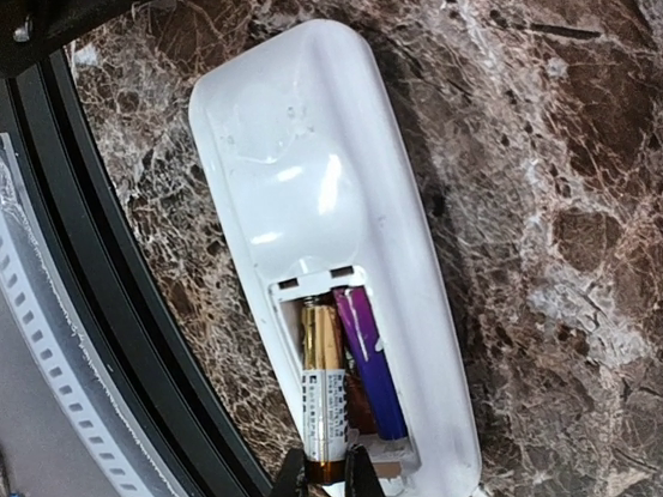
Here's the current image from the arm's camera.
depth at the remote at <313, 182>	3.3 in
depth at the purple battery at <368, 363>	3.6 in
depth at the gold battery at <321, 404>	3.5 in
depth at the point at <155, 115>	4.6 in
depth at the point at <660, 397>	3.4 in
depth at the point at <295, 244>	3.5 in
